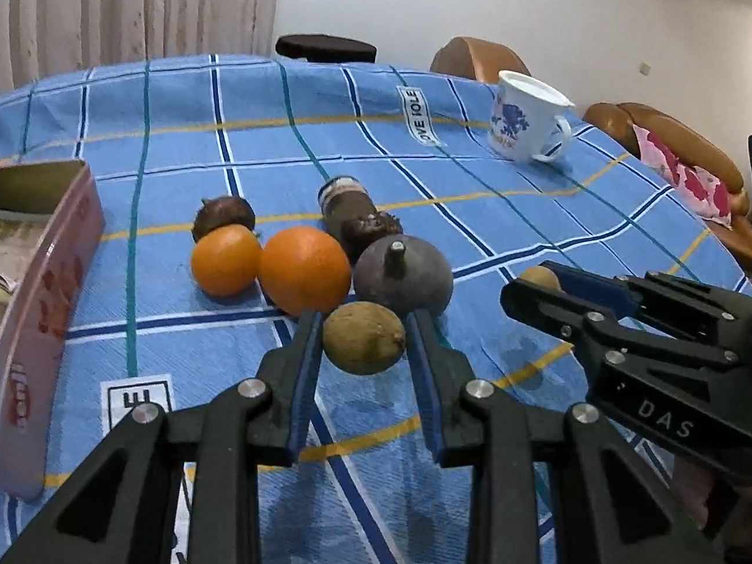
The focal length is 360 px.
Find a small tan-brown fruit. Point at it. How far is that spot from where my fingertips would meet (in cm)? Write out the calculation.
Where the fingertips would meet: pixel (360, 322), depth ≈ 13.1 cm
Small tan-brown fruit: pixel (364, 337), depth ≈ 11.2 cm
Forward = object depth − fingertip depth = 11.2 − 13.1 = -1.9 cm
Right of the fingertips ≈ 0.1 cm
Down from the fingertips ≈ 0.0 cm
Distance = √(forward² + right² + down²) = √((-1.9)² + 0.1² + 0.0²) = 1.9 cm
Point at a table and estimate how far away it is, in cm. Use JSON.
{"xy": [475, 189], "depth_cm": 32.9}
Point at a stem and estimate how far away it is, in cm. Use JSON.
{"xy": [395, 255], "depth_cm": 15.8}
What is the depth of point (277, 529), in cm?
9.3
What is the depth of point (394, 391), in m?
0.156
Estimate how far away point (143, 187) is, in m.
0.245
